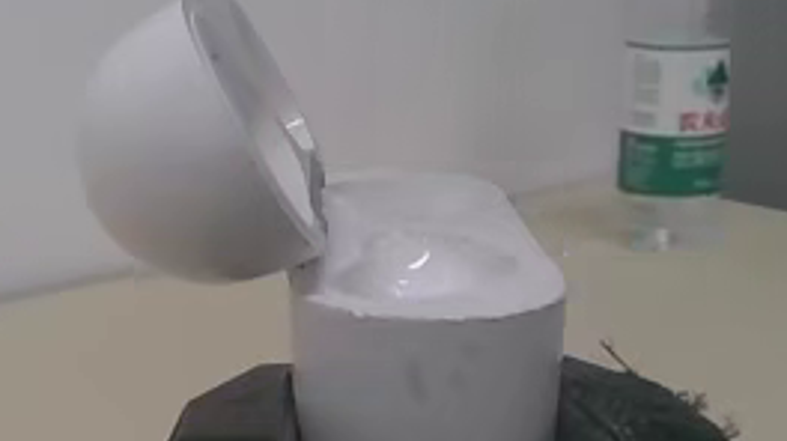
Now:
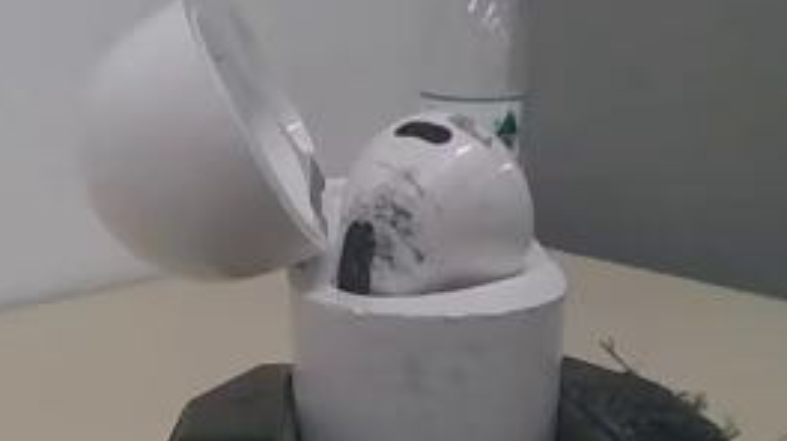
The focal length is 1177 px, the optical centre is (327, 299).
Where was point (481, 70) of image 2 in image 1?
[690, 17]
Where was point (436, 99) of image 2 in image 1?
[642, 48]
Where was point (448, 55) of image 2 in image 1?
[656, 3]
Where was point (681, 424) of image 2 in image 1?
on the gripper
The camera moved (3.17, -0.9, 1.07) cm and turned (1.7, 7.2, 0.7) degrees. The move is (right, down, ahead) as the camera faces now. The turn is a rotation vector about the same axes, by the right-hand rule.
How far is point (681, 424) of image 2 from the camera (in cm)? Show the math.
In image 1: it moves with the camera, so can't triangulate
Estimated depth ≈ 8.0 cm
